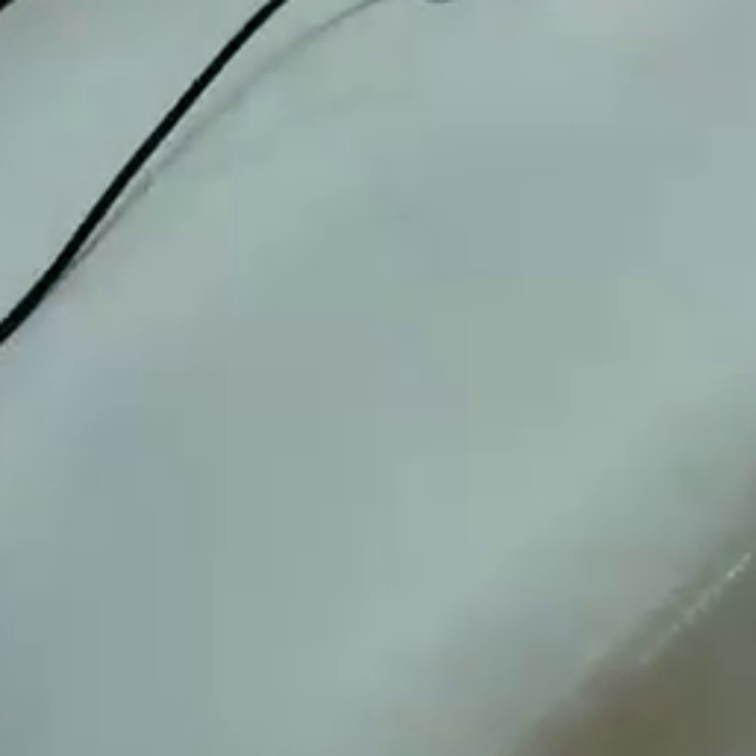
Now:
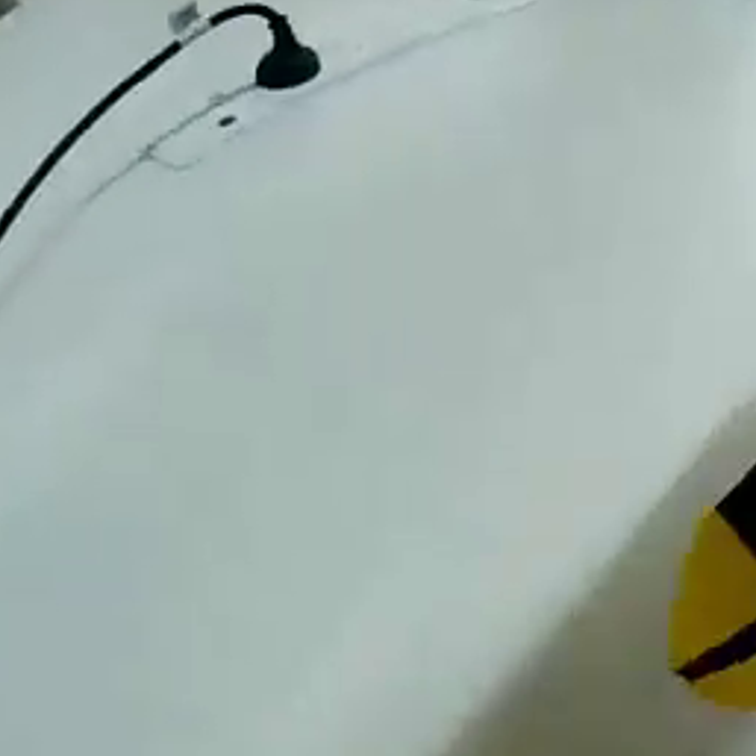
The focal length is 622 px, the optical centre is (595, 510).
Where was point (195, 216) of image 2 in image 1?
[464, 36]
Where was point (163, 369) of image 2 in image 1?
[445, 145]
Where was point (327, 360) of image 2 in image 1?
[618, 159]
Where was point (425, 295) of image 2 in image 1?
[703, 127]
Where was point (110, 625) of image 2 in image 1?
[372, 351]
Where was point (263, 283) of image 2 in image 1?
[546, 93]
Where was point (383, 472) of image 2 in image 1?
[677, 253]
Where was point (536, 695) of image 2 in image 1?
out of view
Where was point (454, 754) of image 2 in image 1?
[734, 506]
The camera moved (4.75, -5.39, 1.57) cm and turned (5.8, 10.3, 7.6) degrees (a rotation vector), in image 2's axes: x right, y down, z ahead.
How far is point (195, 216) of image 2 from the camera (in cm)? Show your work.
In image 1: (464, 36)
Lens distortion: too large to triangulate
Depth ≈ 20.7 cm
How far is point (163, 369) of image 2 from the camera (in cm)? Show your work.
In image 1: (445, 145)
Lens distortion: too large to triangulate
Depth ≈ 17.9 cm
